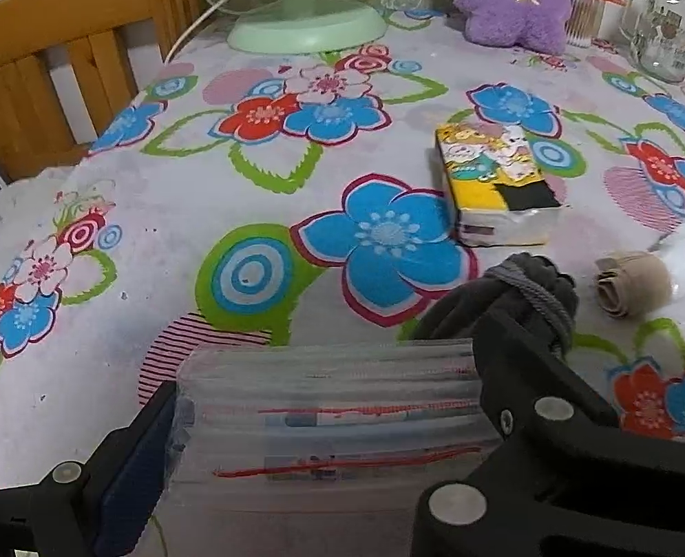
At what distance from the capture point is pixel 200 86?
0.321 metres

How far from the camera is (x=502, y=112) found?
0.917ft

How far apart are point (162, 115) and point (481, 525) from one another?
331mm

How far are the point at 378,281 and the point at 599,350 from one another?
0.329 ft

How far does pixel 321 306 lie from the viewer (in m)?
0.173

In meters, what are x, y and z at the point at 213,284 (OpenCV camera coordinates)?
(-0.057, 0.003, 0.182)

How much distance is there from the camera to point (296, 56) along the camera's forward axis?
0.357m

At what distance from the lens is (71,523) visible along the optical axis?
5.5 cm

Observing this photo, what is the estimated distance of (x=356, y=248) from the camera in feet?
0.632

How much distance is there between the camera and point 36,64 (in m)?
0.478

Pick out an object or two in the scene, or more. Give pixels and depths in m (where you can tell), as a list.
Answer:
- clear zip bag (339, 422)
- wooden bed headboard (23, 64): 0.470 m

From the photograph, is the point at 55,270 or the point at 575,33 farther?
the point at 575,33

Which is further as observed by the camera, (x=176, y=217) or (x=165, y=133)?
(x=165, y=133)

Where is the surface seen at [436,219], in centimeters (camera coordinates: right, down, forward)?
(4.6, -2.9, 20.5)

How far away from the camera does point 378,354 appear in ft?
0.373

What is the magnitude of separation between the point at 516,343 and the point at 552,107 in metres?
0.282

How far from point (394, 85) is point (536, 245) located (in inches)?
7.36
